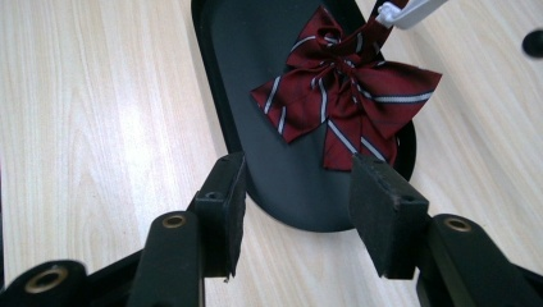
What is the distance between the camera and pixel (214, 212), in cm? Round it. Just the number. 7
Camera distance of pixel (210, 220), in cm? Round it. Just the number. 7
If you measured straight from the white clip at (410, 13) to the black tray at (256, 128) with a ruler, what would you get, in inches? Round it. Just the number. 6
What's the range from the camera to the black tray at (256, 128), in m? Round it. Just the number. 0.26
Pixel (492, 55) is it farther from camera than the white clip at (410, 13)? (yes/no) Yes
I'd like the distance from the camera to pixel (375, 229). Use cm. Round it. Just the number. 8
